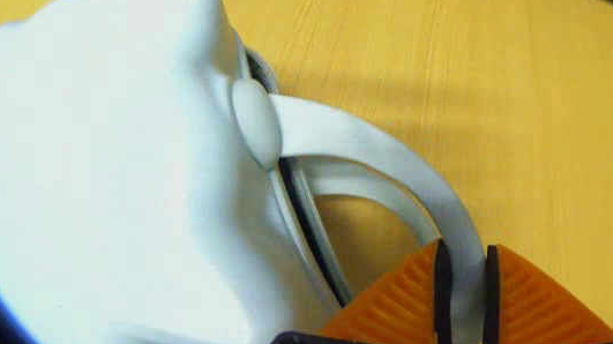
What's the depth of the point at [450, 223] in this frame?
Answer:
13.5 cm, roughly.
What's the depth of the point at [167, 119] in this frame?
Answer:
11.6 cm, roughly.
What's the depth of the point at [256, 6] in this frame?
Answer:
30.4 cm, roughly.
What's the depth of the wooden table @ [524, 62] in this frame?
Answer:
32.5 cm, roughly.
